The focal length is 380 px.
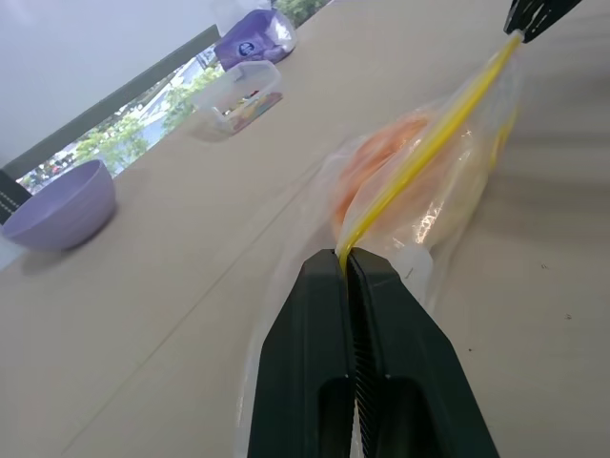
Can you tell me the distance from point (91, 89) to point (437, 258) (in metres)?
0.637

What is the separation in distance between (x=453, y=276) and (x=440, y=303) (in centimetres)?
1.7

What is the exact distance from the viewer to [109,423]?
19.7 centimetres

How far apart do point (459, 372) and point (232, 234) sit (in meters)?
0.231

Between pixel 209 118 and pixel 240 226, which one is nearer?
pixel 240 226

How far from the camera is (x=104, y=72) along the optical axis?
0.613 m

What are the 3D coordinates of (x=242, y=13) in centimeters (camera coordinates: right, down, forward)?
(-9.5, -32.9, 56.5)

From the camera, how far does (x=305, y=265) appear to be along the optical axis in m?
0.086

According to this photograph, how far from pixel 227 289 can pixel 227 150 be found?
8.51 inches

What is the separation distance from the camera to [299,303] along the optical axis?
72mm

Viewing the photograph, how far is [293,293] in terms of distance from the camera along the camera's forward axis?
77 mm

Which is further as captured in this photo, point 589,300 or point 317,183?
point 317,183

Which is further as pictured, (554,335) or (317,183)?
(317,183)

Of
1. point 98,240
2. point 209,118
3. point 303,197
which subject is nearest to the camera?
point 303,197

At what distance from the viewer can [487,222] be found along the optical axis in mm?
193

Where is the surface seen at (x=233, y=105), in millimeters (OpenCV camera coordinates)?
(-92, -160, 480)

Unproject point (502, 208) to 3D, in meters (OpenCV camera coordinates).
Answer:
(0.104, -0.012, 0.196)

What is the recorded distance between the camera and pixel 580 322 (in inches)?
5.57

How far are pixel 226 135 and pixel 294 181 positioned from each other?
0.184 m

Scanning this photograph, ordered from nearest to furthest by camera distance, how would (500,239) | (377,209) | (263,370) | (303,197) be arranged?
(263,370) < (377,209) < (500,239) < (303,197)

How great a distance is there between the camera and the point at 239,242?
0.265 metres

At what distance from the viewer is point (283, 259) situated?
0.229 metres

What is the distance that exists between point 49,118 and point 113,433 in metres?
0.562
